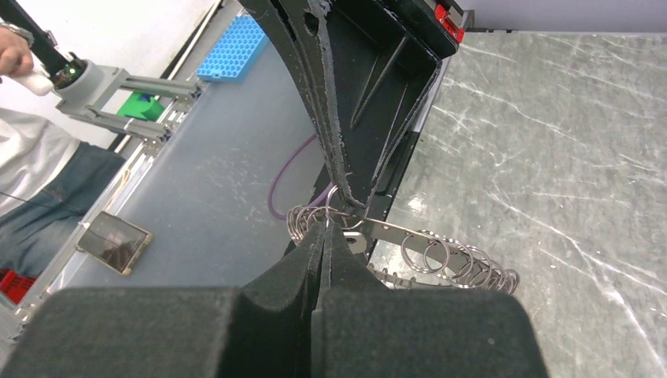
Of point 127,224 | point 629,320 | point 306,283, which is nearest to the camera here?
point 306,283

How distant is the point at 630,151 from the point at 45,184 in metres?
1.160

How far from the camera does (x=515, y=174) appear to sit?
1.474 ft

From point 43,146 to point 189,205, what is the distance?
1.839 feet

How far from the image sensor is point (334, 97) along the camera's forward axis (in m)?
0.146

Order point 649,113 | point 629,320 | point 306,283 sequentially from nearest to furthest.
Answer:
1. point 306,283
2. point 629,320
3. point 649,113

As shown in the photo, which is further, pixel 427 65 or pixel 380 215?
pixel 380 215

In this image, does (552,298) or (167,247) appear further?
(167,247)

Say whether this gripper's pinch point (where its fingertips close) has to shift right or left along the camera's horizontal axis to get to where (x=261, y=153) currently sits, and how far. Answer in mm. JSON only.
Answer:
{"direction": "left", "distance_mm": 133}

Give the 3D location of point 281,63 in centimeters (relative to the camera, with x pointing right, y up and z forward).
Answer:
(-12.4, 26.2, 72.0)

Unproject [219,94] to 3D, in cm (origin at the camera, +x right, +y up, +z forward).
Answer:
(-25.9, 20.0, 73.6)

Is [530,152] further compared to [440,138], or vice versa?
[440,138]

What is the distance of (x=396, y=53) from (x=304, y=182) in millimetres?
403

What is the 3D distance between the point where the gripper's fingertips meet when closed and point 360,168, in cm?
3.2

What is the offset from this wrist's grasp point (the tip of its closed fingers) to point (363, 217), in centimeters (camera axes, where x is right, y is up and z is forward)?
(1.7, 0.4, 1.5)

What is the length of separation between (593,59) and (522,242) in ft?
1.019

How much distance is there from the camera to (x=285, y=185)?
0.555 m

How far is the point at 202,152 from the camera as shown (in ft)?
2.169

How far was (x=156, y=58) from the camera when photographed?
2387mm

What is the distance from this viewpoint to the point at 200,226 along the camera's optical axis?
1.875 ft

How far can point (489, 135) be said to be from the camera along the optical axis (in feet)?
1.607

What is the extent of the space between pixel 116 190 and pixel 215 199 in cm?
26.2

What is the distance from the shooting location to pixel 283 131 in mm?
617

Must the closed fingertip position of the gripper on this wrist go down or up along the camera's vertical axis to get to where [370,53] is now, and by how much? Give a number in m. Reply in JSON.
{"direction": "up", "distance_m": 0.081}

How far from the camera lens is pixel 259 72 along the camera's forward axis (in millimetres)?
728

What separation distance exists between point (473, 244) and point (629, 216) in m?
0.172

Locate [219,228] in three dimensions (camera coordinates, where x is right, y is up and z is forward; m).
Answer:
(-0.195, -0.067, 0.555)
